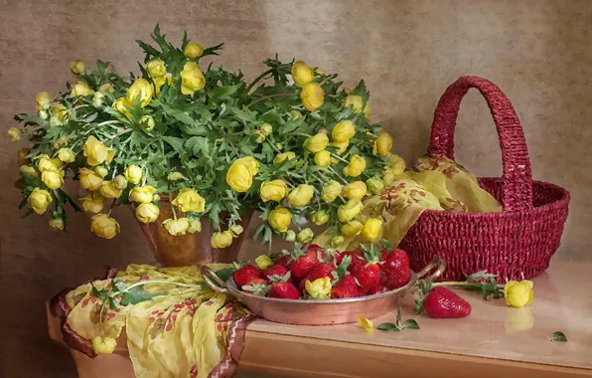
Query: Estimate depth: the pile of strawberries located at (326,265).
Result: 4.2ft
Query: Estimate depth: the copper vase located at (189,242).
Result: 4.7ft
Query: Estimate depth: the copper bowl located at (321,306).
Result: 4.1ft
Query: Estimate depth: the red strawberry located at (445,303).
Result: 4.2ft
